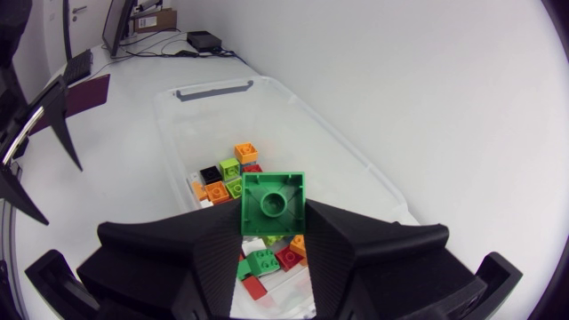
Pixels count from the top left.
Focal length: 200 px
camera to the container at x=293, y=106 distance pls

0.28 m from the camera.

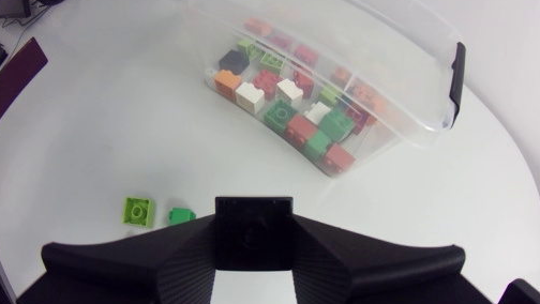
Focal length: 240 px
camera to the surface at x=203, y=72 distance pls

0.31 m from the camera.

